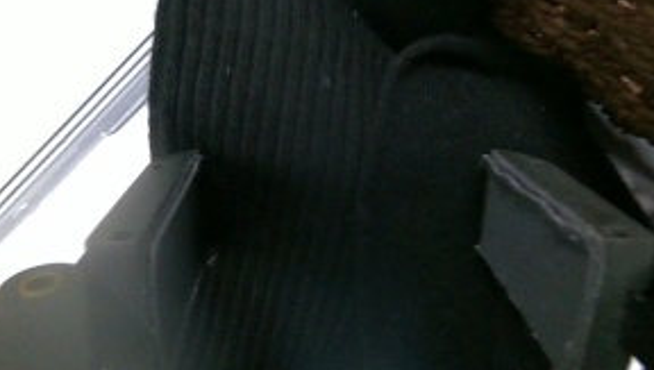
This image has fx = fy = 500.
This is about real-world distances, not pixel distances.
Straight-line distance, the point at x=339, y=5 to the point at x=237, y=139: 1.4 in.
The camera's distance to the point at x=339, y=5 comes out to 3.9 in.
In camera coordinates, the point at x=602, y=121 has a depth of 5.4 in.
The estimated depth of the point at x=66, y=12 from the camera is 6.8 in.
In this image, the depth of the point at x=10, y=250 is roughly 6.2 in.
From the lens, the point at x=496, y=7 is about 5.2 in away.
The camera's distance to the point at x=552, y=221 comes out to 3.0 in.
